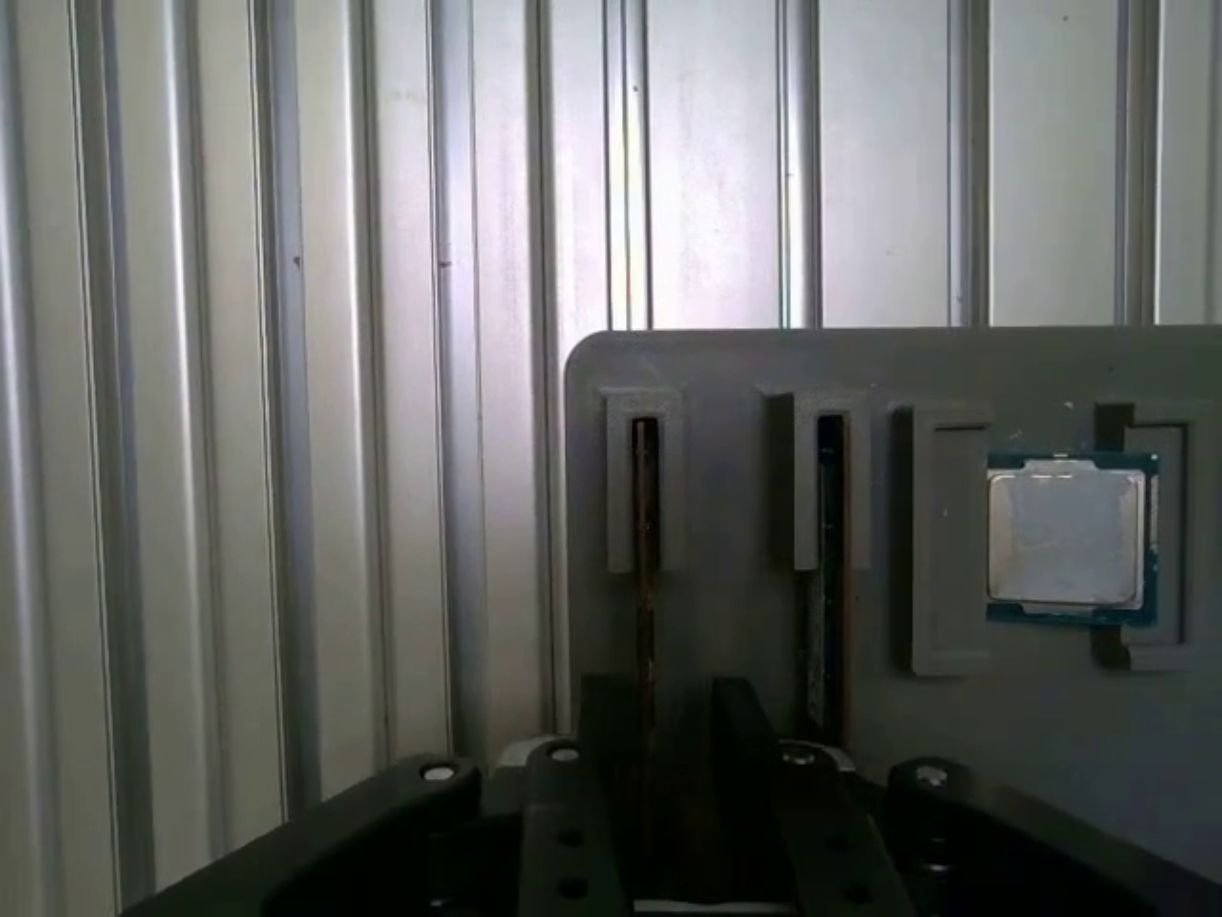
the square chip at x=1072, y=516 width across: 3.3cm
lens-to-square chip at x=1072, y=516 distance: 16.0cm
